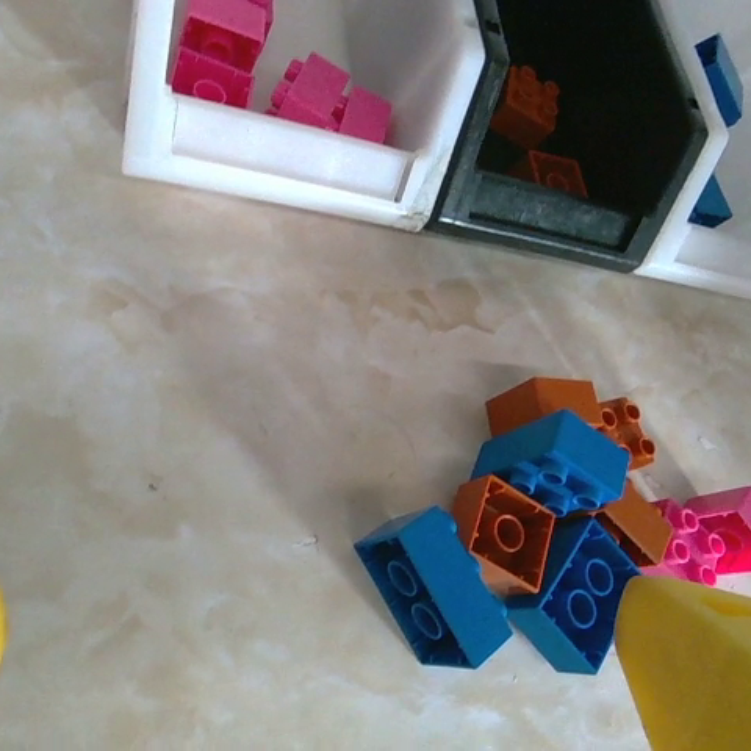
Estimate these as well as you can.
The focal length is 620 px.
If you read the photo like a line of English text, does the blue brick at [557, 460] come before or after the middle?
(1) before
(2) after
2
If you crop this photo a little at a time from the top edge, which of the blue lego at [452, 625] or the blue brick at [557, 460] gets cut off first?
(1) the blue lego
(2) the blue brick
2
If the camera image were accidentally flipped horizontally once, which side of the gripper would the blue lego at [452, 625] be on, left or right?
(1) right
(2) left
2
